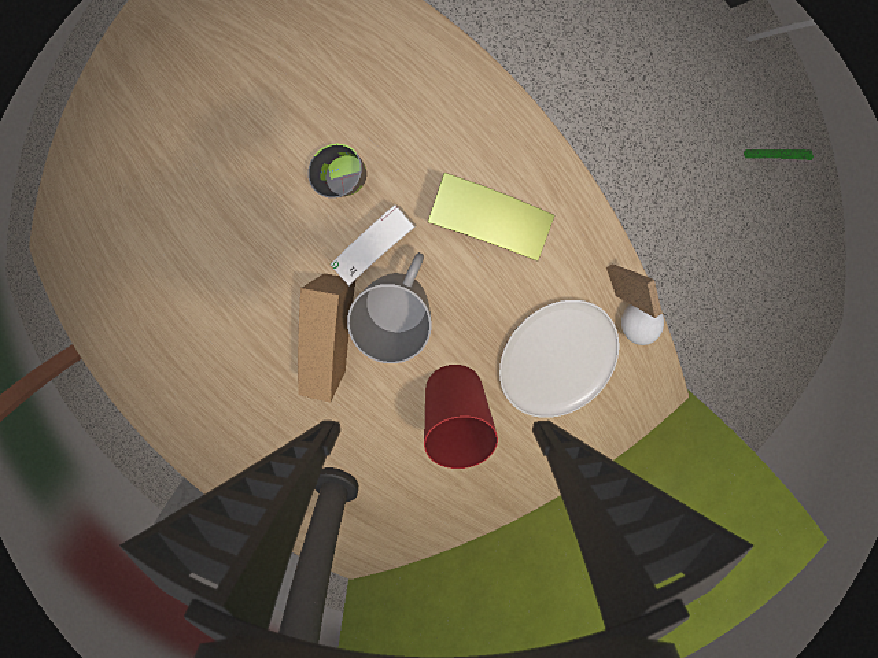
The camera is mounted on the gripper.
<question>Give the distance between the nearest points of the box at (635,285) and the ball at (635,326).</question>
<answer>1.0 centimetres</answer>
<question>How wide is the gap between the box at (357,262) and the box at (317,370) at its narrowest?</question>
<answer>0.5 centimetres</answer>
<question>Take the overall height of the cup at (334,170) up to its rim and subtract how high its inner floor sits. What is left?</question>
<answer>4.5 centimetres</answer>
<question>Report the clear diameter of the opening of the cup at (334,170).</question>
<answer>5.8 centimetres</answer>
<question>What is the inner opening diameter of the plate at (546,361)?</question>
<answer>18.9 centimetres</answer>
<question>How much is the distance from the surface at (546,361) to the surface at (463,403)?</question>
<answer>16.2 centimetres</answer>
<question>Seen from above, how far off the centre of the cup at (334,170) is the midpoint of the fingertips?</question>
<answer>16.6 centimetres</answer>
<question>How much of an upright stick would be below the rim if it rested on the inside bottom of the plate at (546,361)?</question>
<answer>1.1 centimetres</answer>
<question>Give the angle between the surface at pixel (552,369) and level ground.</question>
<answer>0°</answer>
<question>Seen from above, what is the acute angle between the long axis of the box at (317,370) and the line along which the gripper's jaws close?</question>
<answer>78°</answer>
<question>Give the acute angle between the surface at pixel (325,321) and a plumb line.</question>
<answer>90°</answer>
